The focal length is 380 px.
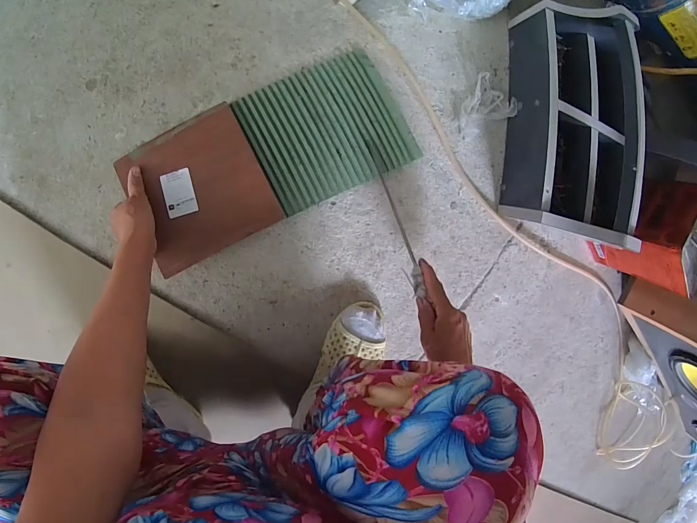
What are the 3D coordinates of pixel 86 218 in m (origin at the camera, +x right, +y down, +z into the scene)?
(-0.369, -0.071, 0.444)

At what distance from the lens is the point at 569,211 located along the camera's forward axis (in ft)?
1.664

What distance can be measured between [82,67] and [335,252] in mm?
470

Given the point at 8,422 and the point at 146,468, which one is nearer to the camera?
the point at 8,422

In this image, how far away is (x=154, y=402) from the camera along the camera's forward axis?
0.438m

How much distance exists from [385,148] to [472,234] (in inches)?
7.56

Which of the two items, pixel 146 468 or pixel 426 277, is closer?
pixel 146 468

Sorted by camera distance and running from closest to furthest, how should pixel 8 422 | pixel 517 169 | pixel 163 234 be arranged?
1. pixel 8 422
2. pixel 163 234
3. pixel 517 169

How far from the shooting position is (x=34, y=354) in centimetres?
43.8

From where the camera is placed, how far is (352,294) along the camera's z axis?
0.548m

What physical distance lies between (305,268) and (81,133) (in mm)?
385

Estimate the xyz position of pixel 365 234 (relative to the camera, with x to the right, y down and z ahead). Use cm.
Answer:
(2.4, -3.8, 53.7)

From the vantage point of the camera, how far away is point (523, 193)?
0.504 meters

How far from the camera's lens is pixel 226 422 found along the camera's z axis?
1.723 feet

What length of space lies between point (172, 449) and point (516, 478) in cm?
32.5

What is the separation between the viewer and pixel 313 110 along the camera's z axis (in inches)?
18.78

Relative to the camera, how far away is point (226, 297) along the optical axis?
51.4cm

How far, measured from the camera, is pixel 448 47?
500 mm

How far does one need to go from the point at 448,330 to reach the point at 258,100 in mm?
382

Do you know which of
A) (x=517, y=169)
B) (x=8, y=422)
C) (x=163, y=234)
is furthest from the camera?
(x=517, y=169)

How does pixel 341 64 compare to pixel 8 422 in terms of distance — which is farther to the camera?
pixel 341 64

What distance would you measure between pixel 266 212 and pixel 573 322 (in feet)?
1.968

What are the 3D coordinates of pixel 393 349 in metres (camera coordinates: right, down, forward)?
(0.073, 0.133, 0.575)
